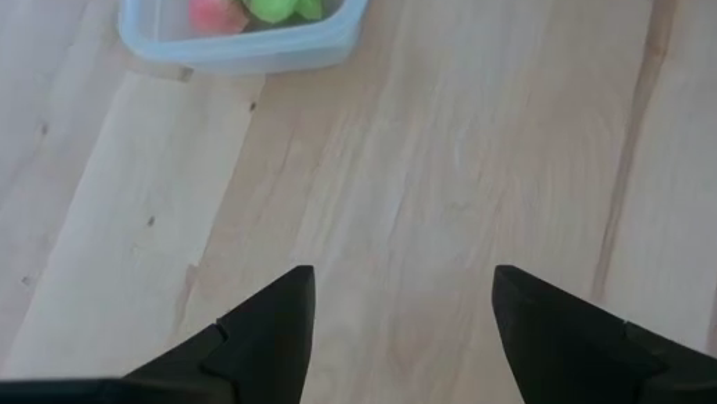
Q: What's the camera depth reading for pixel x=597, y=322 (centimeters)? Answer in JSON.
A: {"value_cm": 7.4}
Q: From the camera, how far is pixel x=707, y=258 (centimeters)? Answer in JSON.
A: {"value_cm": 18.7}
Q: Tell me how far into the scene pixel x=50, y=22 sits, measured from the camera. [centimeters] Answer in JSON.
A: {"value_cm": 29.9}
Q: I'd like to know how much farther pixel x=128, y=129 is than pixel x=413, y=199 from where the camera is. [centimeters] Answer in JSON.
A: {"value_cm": 4.6}
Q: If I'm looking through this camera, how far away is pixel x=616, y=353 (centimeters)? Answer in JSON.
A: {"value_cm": 6.3}
